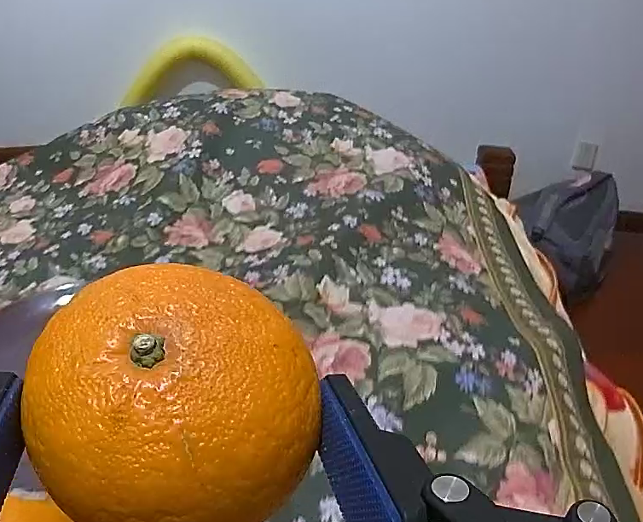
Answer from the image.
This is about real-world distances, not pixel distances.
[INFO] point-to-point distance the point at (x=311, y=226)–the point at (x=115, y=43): 1.166 m.
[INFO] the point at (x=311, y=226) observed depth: 0.476 m.
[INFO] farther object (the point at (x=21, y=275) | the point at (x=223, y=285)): The point at (x=21, y=275).
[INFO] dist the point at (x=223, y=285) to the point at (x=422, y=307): 0.294 m.
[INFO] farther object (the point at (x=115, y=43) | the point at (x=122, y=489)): The point at (x=115, y=43).
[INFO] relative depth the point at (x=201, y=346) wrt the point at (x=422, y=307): -0.293 m.
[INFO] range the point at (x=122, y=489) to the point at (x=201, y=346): 0.030 m.
